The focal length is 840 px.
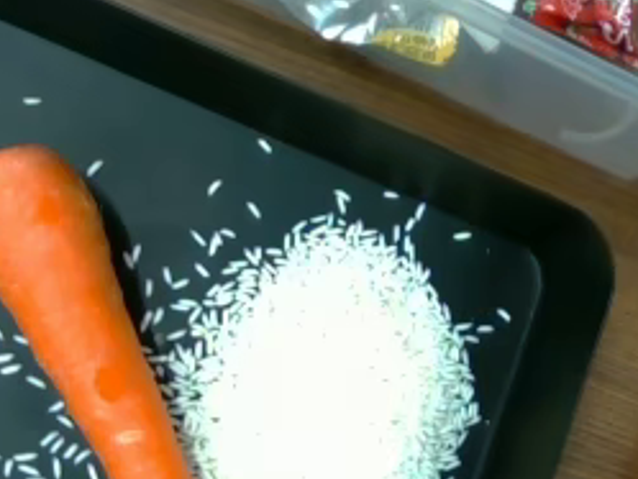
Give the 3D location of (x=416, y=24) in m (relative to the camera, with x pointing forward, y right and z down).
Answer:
(0.259, 0.031, -0.067)

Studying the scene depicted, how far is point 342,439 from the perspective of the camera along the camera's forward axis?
297mm

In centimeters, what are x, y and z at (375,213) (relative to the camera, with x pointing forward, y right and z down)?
(30.9, 2.2, -0.9)

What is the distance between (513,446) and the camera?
0.968 feet

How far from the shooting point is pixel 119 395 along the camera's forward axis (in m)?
0.27

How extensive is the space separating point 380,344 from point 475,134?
0.295 feet

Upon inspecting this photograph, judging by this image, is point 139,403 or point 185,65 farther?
point 185,65

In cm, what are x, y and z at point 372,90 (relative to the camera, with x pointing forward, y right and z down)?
(31.7, 2.1, -5.7)

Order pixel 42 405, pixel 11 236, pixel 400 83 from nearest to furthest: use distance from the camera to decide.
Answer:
pixel 11 236
pixel 42 405
pixel 400 83

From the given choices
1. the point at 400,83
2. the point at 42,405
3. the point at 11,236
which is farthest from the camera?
the point at 400,83

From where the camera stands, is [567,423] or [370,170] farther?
[370,170]

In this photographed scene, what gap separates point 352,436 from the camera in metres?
0.30

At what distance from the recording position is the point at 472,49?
259mm

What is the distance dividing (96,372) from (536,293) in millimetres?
160

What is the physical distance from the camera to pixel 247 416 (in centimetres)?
29.4

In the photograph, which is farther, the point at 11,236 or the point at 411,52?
the point at 411,52

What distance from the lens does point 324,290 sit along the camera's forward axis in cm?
30.2

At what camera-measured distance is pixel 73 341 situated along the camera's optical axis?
0.26m

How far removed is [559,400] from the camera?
0.28 m

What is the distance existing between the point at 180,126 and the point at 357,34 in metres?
0.07

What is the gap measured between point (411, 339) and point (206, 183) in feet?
0.30

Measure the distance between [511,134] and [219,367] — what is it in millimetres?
142

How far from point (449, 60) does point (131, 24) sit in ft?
0.35
